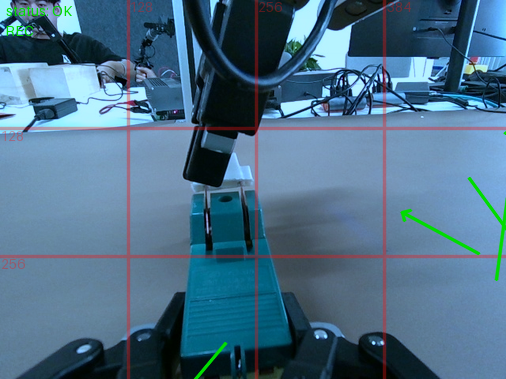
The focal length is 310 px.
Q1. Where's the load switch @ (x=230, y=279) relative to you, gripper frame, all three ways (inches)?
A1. left 0.0, then up 1.0, then back 0.9

